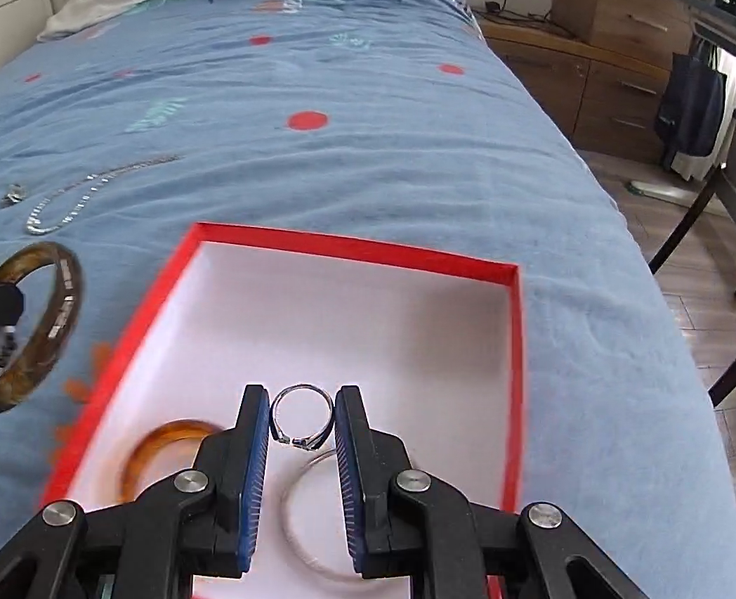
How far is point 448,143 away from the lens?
1.366 ft

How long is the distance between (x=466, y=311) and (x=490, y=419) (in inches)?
2.70

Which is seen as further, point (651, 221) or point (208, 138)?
point (651, 221)

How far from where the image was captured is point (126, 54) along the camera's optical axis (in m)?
0.68

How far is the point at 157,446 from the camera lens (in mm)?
200

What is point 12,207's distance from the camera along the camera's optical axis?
1.088ft

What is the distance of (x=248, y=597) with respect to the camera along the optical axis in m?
0.16

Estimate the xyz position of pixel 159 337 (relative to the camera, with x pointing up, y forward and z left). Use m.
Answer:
(-0.023, 0.238, 0.124)

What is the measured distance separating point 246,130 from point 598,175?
1.40 meters

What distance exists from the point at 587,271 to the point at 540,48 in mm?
1330

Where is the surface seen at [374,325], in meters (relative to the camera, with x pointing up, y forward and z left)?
(-0.015, 0.262, -0.004)

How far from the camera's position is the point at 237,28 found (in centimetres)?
75.5

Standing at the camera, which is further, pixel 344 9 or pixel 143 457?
pixel 344 9

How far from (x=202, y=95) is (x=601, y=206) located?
1.655 ft

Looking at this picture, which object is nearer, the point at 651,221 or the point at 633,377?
the point at 633,377

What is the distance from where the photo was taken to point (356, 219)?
12.92 inches

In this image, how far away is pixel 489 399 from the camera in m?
0.23
